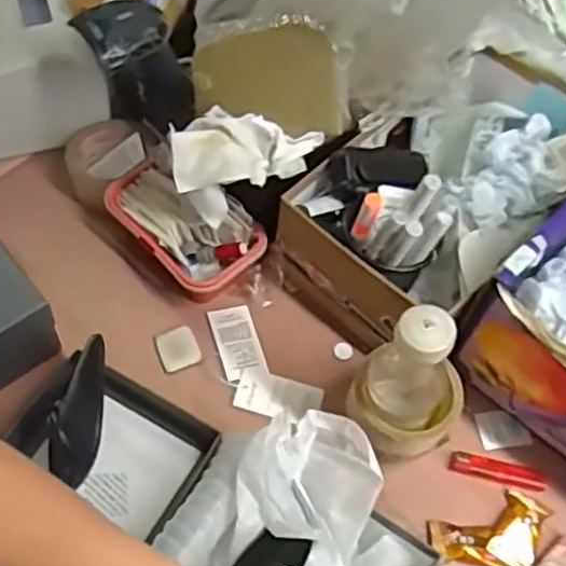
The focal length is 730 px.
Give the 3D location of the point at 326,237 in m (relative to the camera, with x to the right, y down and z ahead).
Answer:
(0.035, -0.039, 0.692)

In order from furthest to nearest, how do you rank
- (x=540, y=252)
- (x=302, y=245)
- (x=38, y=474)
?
(x=302, y=245), (x=540, y=252), (x=38, y=474)

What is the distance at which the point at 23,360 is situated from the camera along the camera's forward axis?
66.7 centimetres

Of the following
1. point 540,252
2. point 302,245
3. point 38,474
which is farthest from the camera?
point 302,245

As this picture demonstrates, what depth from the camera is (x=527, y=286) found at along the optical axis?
615 millimetres

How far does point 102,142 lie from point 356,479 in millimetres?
480

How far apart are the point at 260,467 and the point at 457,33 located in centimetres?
41.7

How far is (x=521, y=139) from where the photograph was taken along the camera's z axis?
0.754m

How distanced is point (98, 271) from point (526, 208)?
42.8 cm

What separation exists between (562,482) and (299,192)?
34.7 centimetres

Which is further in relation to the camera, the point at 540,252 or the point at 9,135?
the point at 9,135

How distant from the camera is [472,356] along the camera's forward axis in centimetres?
67.7

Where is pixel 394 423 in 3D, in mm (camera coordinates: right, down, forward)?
(86, 116, 605)

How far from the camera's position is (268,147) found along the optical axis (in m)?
0.688

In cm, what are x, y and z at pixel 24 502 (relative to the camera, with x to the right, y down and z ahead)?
(-14.5, 12.3, 38.2)

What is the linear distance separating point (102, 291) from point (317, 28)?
33.1 cm

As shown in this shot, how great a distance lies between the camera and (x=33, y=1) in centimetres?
74.9

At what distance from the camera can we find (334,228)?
2.270 ft

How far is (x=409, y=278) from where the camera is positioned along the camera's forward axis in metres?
0.679

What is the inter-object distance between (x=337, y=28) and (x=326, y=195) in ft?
0.504

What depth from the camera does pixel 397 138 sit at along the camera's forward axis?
0.781m
